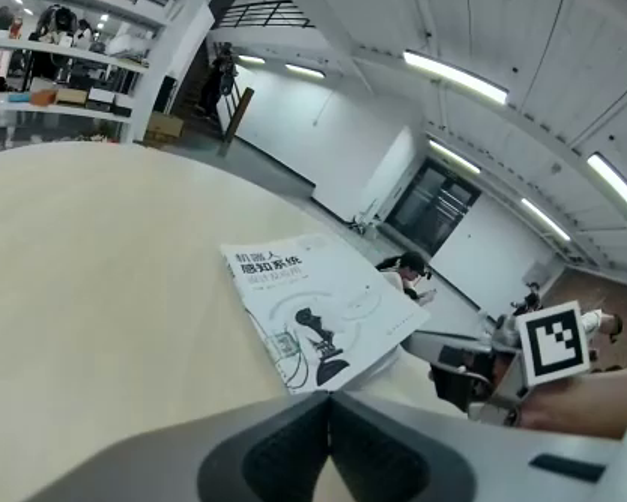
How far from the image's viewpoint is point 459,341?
0.652ft

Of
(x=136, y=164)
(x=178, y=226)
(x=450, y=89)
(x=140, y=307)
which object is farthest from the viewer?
(x=450, y=89)

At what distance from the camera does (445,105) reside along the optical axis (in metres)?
3.256

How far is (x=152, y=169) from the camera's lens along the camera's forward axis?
0.495 meters

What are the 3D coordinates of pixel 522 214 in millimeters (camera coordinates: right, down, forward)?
(5001, -1058, 4268)

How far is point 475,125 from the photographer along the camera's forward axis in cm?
312.2

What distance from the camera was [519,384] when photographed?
14.1 cm

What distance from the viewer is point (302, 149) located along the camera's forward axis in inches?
202.02

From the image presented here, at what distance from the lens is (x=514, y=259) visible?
4.707m

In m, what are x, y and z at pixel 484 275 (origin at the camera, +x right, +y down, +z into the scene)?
(4.616, 0.562, 5.154)

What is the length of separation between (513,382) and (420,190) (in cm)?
671.4

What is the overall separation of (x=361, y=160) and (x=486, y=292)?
15.680ft

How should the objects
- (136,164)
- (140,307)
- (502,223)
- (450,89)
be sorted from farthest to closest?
1. (502,223)
2. (450,89)
3. (136,164)
4. (140,307)

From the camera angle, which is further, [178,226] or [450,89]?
[450,89]

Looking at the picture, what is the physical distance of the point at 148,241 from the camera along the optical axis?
0.918 feet

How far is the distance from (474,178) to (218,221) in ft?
21.233

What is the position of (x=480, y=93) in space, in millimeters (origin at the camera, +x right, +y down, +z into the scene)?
(1992, -2026, 2152)

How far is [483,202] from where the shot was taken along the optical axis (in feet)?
16.749

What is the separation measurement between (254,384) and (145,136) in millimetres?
3208

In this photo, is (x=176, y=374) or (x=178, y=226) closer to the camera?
(x=176, y=374)

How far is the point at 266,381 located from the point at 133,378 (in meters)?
0.117

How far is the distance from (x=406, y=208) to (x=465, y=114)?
330.8 cm

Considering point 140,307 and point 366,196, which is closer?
point 140,307
